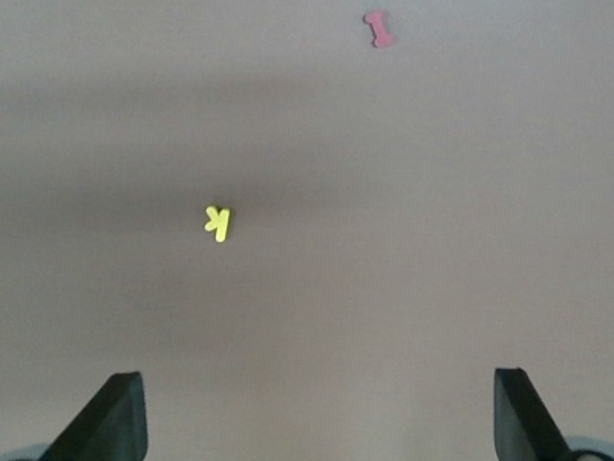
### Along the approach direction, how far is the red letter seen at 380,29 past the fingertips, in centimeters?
39.9 centimeters

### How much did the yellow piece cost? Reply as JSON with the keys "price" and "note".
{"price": null, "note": "The photo does not show what the yellow piece cost."}

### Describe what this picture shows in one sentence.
Two small letter-shaped pieces, one yellow and one pinkish-red, lie apart on a plain greyish-brown surface, with two dark gripper fingers visible at the bottom corners.

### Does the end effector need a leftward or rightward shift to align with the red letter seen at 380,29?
Right

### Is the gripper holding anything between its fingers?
No, there is nothing held between the fingers.

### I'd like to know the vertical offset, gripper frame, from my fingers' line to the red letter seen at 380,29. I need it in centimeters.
Up 13.7 centimeters

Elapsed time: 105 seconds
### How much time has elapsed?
The elapsed time is 105 seconds.

